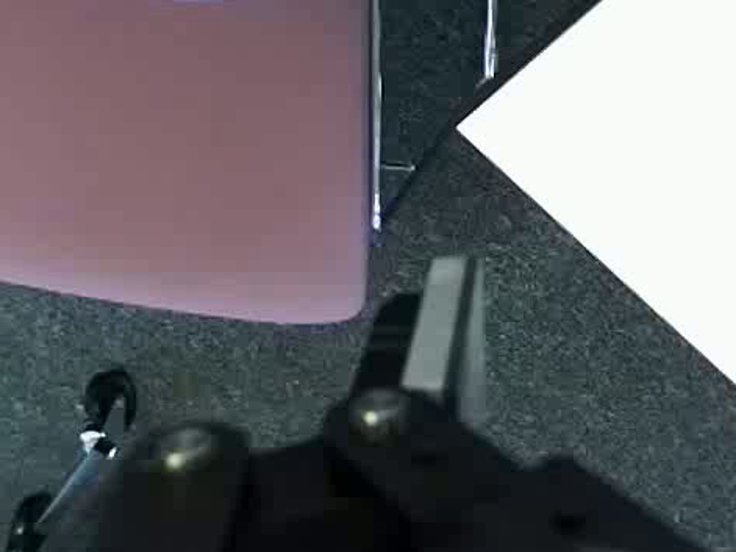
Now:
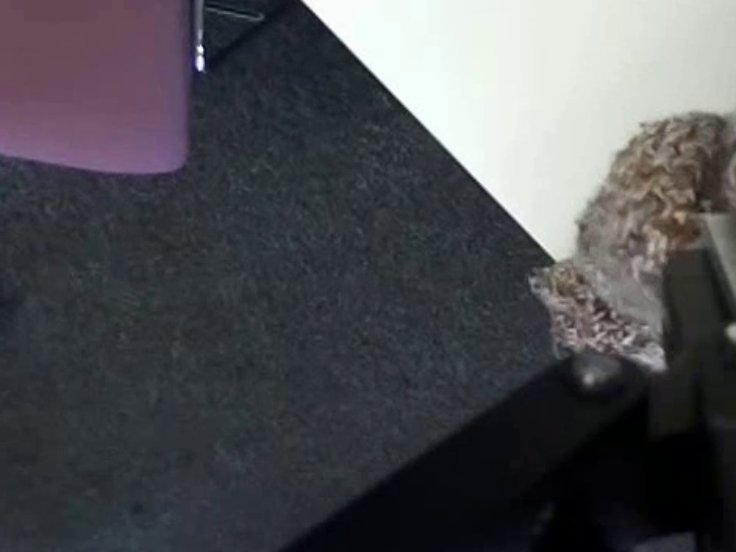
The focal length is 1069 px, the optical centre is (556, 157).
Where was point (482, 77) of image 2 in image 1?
[704, 264]
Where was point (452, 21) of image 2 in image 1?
[679, 222]
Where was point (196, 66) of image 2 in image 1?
[373, 226]
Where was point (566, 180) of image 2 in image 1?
out of view
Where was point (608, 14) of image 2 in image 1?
out of view
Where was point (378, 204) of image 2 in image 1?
[504, 317]
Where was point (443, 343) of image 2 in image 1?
[570, 446]
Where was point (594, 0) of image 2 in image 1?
out of view
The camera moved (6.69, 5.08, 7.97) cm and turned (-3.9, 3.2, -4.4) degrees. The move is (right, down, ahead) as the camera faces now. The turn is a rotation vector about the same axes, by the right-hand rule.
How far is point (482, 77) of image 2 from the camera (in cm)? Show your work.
Same point in image 1: (704, 264)
Lens distortion: small
With the camera's turn undone = (704, 264) rotated by (3.9, -3.2, 4.4) degrees = (637, 199)
Disparity in x = 637 − 482 = 155 px
Pixels from centre = 637 − 556 = 81 px
Depth = (focal length × move right − pixels from centre × move ahead) / disparity = (1069 × 6.69 − 81 × 7.97) / 155 = (7151.61 − 645.57) / 155 = 6506.04 / 155 = 42.0 cm
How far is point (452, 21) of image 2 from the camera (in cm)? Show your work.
Same point in image 1: (679, 222)
Lens distortion: small
With the camera's turn undone = (679, 222) rotated by (3.9, -3.2, 4.4) degrees = (616, 156)
Disparity in x = 616 − 452 = 164 px
Pixels from centre = 616 − 556 = 60 px
Depth = (focal length × move right − pixels from centre × move ahead) / disparity = (1069 × 6.69 − 60 × 7.97) / 164 = (7151.61 − 478.2) / 164 = 6673.41 / 164 = 40.7 cm
